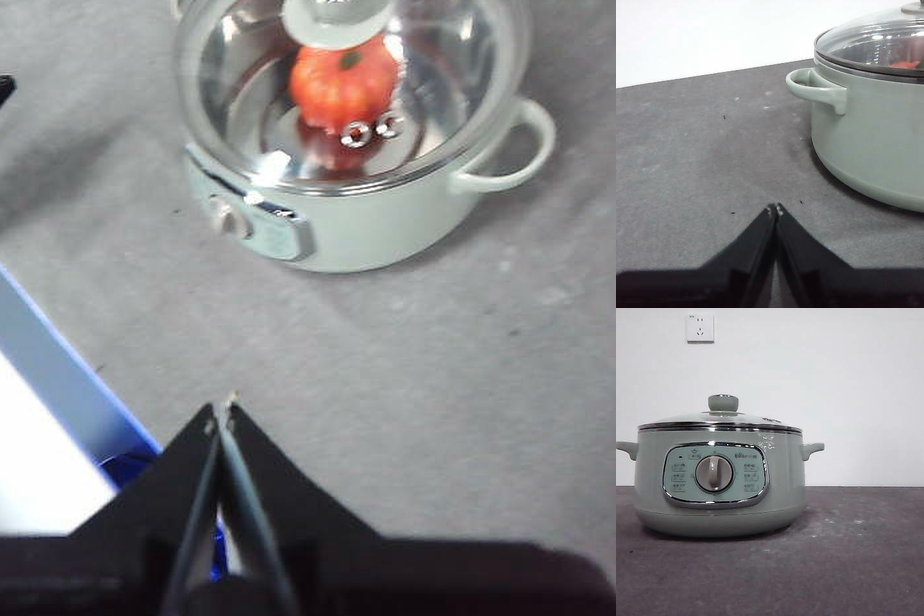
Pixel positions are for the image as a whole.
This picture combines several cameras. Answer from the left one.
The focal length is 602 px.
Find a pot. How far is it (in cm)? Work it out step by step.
Location: (357, 225)
Endpoints: (187, 127), (556, 127)
Apparent size = 556 - 187 = 369 px
Physical size ~ 24.0 cm
Distance = focal length * physical size / apparent size = 602 * 24.0 / 369 = 39.2 cm
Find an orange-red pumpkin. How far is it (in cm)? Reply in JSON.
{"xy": [346, 83], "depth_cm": 45.2}
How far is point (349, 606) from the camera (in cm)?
5.3
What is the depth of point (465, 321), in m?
0.469
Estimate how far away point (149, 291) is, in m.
0.533
